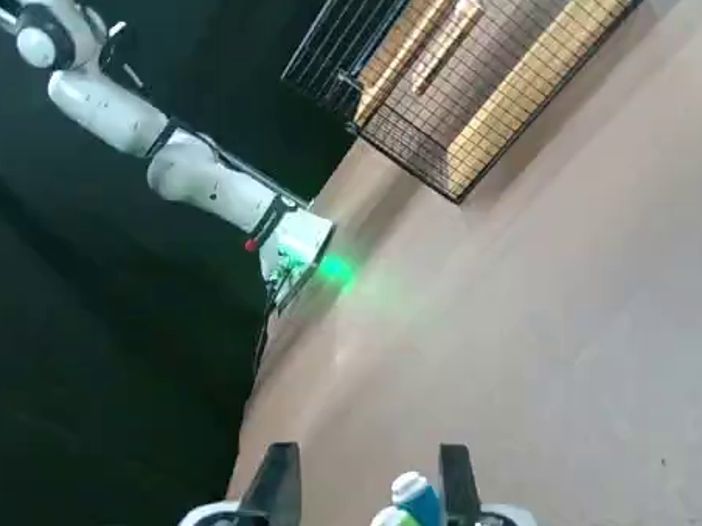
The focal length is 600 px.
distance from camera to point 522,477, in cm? Around 34.6 cm
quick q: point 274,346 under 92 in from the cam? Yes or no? Yes
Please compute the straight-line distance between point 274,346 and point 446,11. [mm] Around 775 mm
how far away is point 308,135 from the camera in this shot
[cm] Around 192.3 cm
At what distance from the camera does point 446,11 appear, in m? Around 0.602 m
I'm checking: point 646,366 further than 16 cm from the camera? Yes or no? Yes
